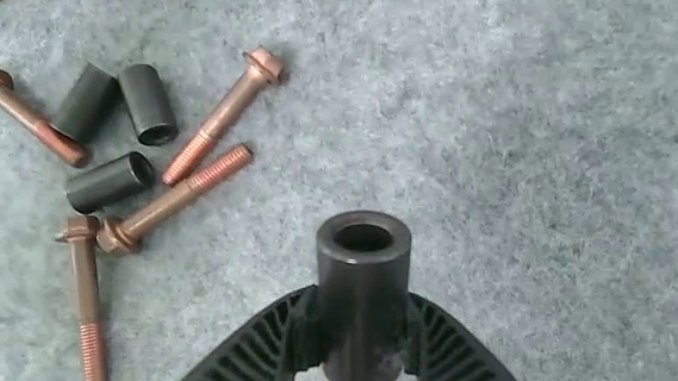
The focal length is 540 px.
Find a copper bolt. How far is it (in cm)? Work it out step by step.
Position in the image: (263, 70)
Edges: (193, 171), (270, 53)
Apparent size = sqrt((270 - 193)^2 + (171 - 53)^2) = 141 px
Actual size ≈ 6.4 cm
Depth = focal length * actual size / apparent size = 540 * 6.4 / 141 = 24.5 cm
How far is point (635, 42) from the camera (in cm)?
21.8
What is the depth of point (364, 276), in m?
0.107
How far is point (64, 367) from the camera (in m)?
0.242
